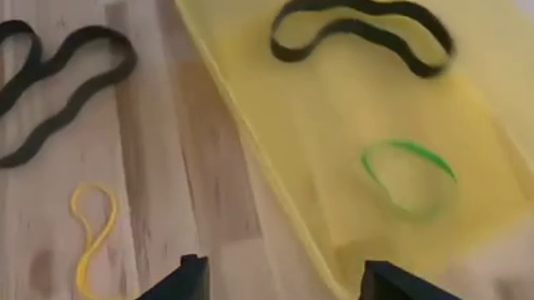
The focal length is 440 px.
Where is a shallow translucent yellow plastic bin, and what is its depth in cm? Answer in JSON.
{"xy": [531, 141], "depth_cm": 30.3}
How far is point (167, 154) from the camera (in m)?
0.322
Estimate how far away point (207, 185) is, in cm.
31.2
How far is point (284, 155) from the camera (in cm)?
31.6
